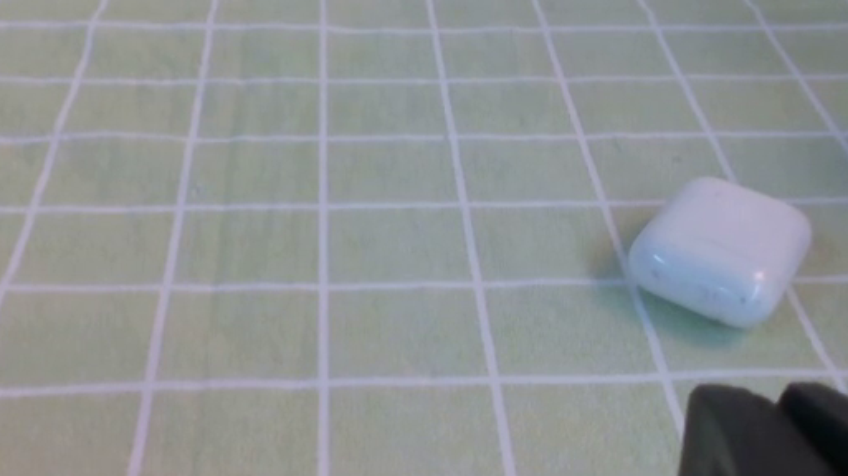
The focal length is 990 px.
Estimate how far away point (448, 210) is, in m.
0.34
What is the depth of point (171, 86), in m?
0.39
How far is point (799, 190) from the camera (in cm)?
34.7
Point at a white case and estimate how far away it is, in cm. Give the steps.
Position in the image: (721, 252)
Opposite edges: (654, 219), (790, 279)
Apparent span = sqrt((790 - 654)**2 + (279 - 219)**2) = 149 px
Actual span ~ 4.2 cm
Distance from the camera = focal length * actual span / apparent span = 990 * 4.2 / 149 = 27.9 cm
